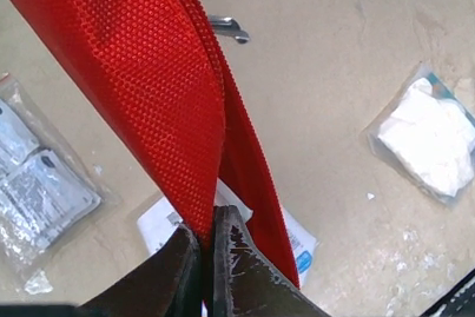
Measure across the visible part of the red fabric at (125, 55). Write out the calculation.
Physical size ≈ 3.0 cm
Endpoints: (82, 88), (197, 1)
Apparent size = √((197 - 82)² + (88 - 1)²) = 144 px
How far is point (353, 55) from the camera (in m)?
0.431
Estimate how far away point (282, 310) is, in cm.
7.9
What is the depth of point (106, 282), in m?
0.345
